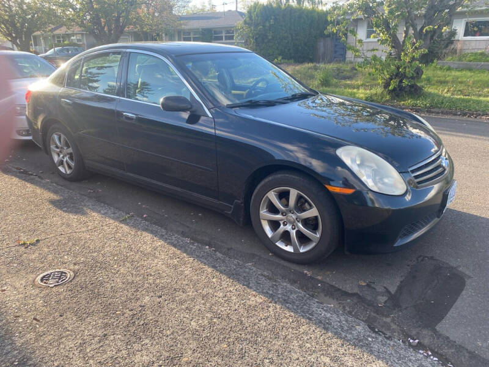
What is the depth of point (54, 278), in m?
3.236
